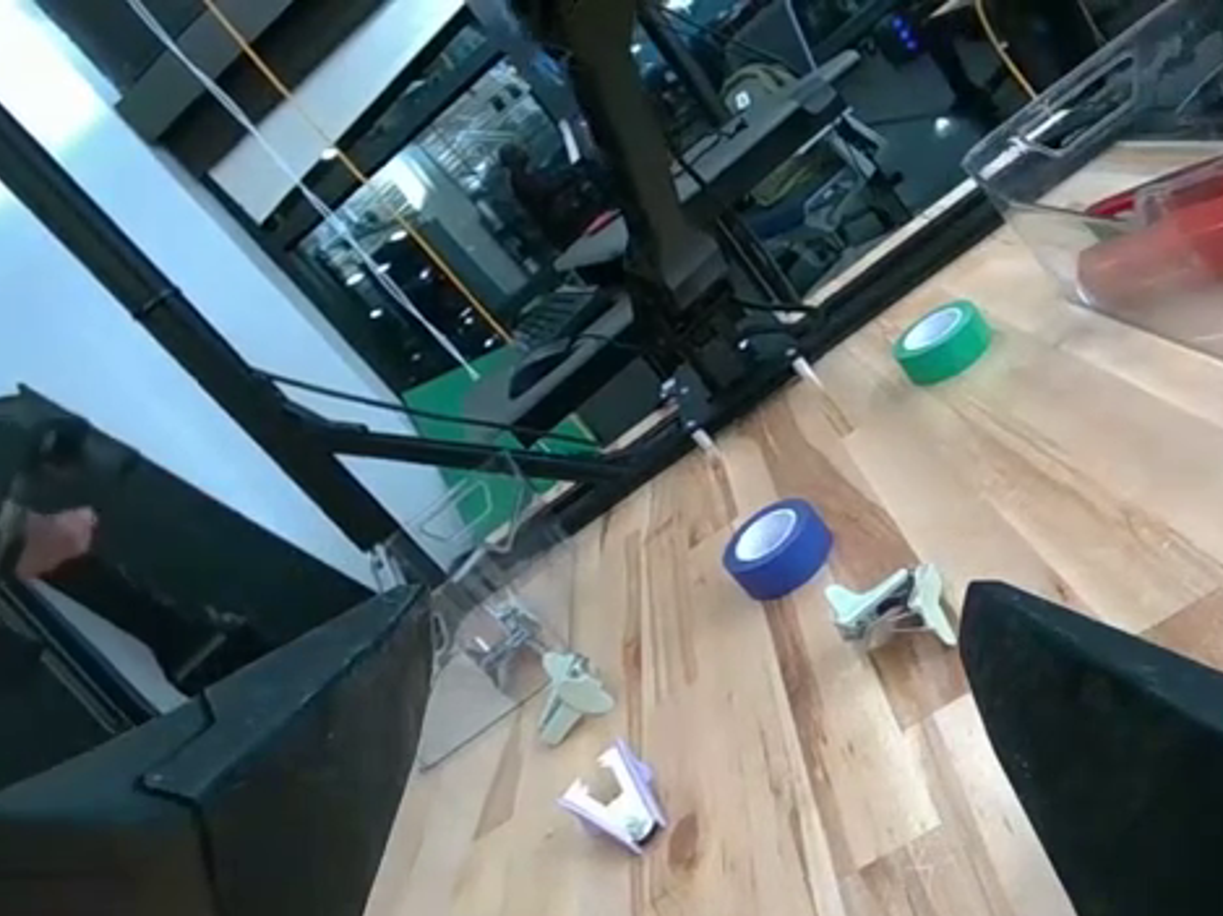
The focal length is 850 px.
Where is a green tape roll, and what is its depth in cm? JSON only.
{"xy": [942, 343], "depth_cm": 55.0}
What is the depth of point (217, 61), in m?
3.229
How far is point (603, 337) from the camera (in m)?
1.198
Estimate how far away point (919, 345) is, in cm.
56.2
